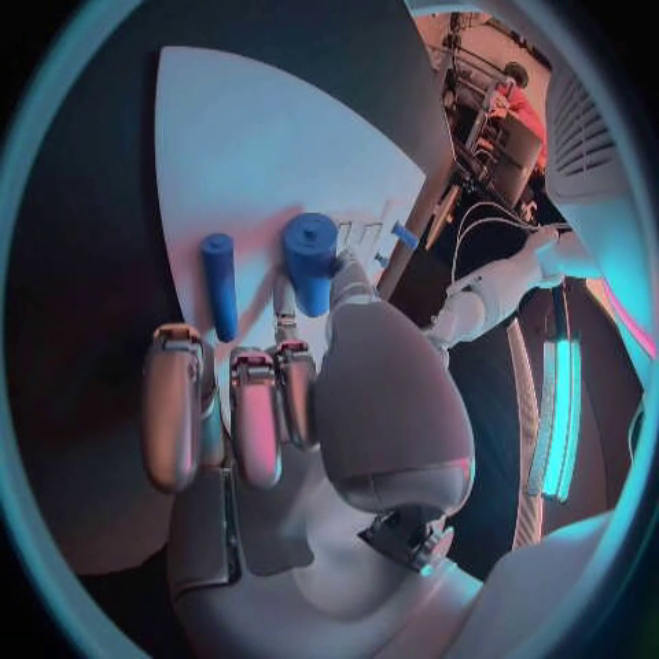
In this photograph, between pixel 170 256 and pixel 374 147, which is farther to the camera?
pixel 374 147

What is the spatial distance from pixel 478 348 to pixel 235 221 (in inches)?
84.59

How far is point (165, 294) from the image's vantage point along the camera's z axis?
0.072 metres

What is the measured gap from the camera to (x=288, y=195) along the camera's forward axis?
0.100 m

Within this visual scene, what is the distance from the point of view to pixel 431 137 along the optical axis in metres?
0.210

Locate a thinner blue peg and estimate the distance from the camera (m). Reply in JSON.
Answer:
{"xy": [218, 282], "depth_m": 0.076}

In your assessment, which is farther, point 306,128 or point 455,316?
point 455,316

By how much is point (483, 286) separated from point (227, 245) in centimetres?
46.6

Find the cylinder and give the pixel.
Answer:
(310, 262)

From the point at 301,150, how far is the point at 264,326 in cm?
11.1

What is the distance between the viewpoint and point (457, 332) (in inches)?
12.88

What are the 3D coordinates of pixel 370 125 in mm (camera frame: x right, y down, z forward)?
(35, -128, 110)

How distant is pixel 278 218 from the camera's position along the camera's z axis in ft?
0.341

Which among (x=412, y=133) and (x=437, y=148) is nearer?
(x=412, y=133)

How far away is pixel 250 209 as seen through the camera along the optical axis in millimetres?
86

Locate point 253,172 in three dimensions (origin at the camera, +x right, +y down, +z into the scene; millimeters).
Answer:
(-35, -61, 74)

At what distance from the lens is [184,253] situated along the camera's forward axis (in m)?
0.069

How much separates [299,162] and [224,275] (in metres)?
0.067

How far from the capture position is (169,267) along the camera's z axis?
68 millimetres
